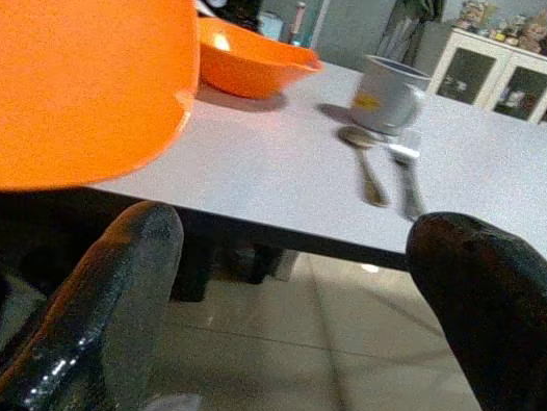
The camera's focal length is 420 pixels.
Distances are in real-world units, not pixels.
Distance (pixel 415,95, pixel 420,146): 6.5 centimetres
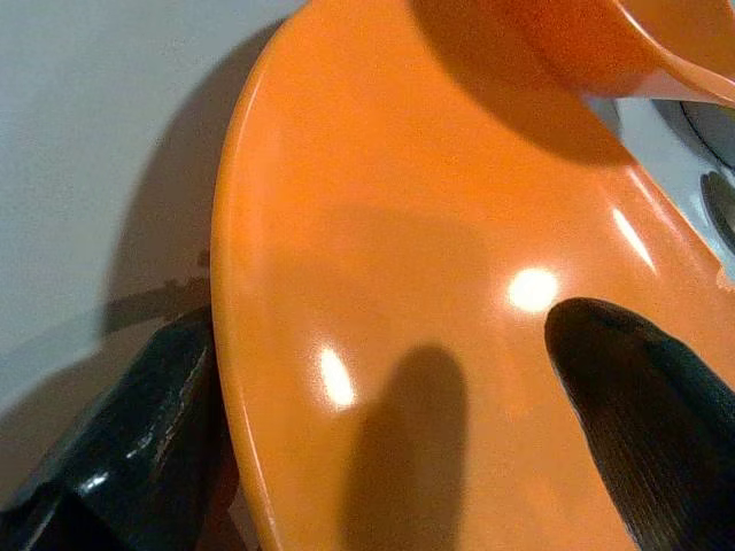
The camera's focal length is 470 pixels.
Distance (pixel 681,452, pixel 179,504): 7.1 centimetres
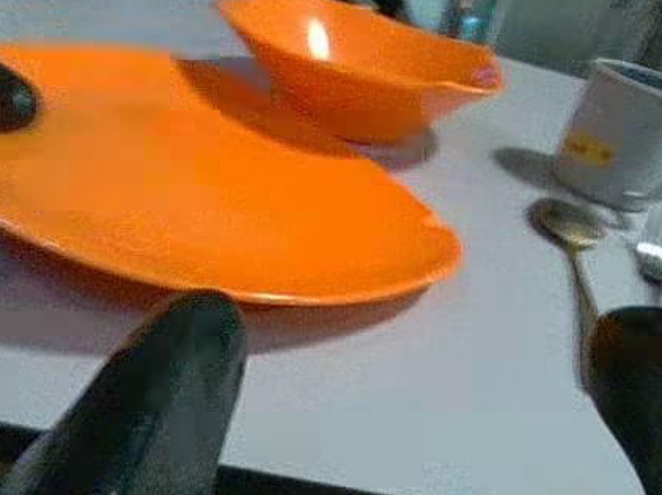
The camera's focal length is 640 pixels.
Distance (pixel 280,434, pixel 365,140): 25.1 centimetres
